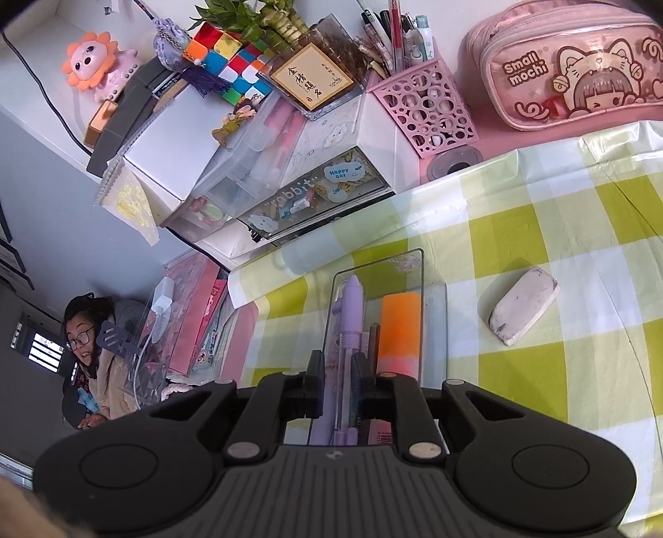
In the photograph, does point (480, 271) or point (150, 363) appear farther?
point (150, 363)

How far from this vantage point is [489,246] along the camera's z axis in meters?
0.204

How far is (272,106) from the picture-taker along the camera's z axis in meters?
0.244

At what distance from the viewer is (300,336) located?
0.945 feet

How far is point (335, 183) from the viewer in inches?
9.08

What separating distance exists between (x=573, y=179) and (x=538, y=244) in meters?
0.067

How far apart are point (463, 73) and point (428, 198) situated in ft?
0.556

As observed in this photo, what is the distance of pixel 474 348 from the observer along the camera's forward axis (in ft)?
0.586

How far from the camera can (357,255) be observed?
284 millimetres

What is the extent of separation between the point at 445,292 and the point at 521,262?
59mm

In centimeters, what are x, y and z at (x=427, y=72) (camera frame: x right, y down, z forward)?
(8.0, -18.4, 20.8)

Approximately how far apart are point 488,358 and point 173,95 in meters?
0.338

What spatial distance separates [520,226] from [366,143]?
0.128 meters

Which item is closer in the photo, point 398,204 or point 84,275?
point 398,204

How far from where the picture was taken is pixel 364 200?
242 mm

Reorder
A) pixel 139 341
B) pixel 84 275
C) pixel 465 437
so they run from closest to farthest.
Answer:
pixel 465 437 → pixel 139 341 → pixel 84 275

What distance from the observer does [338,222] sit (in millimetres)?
252

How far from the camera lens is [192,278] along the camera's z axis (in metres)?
0.555

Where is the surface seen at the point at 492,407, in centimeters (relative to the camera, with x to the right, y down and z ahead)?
(4.4, 3.3, 7.2)

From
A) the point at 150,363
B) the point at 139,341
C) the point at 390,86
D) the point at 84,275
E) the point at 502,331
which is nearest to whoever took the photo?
the point at 502,331

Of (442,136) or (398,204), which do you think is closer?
(398,204)

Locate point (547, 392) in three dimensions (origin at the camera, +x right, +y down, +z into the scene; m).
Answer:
(0.119, 0.059, 0.135)

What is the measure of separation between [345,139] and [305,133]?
0.084m
